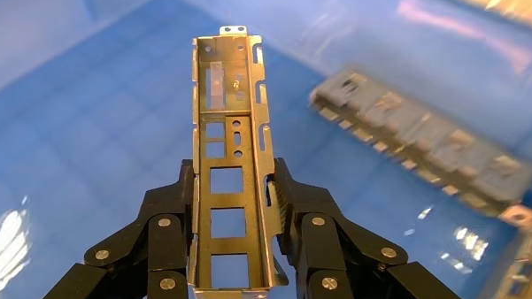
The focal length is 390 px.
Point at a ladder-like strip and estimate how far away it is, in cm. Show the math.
Position in the image: (423, 143)
Edges: (321, 84), (520, 196)
Span in the image = √((520 − 321)² + (196 − 84)²) = 228 px
Physical span ≈ 11.5 cm
Depth = focal length × physical span ÷ span in the image = 390 × 11.5 ÷ 228 = 19.7 cm
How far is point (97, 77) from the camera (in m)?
0.26
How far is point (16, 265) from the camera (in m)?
0.19
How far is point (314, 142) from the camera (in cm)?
22.3
